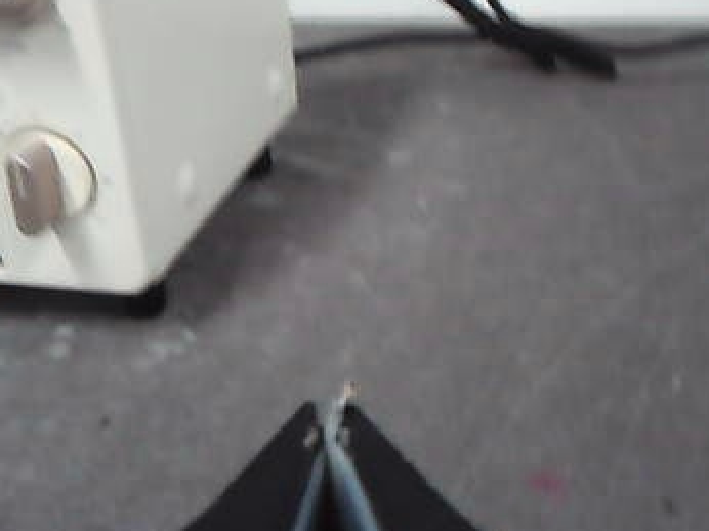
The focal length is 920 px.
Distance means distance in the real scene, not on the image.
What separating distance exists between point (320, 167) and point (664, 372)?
0.241 metres

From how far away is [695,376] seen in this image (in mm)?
348

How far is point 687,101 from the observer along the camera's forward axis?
57.8 centimetres

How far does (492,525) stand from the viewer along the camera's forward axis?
0.289 m

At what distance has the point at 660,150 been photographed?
1.709 feet

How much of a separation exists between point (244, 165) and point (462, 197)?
4.54 inches

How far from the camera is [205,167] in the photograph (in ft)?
1.328

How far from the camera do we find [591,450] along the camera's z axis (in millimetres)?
317

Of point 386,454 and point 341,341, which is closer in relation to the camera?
point 386,454

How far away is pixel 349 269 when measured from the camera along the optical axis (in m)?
0.426

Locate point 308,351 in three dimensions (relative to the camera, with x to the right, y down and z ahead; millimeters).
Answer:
(-19, 35, 373)

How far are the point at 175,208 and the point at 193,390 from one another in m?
0.076

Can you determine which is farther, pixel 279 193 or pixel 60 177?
pixel 279 193

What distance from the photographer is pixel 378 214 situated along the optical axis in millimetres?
472

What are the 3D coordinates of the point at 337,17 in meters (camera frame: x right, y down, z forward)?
(-0.015, -0.212, 0.786)

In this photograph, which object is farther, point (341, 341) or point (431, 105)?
point (431, 105)

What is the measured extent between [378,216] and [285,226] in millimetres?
47
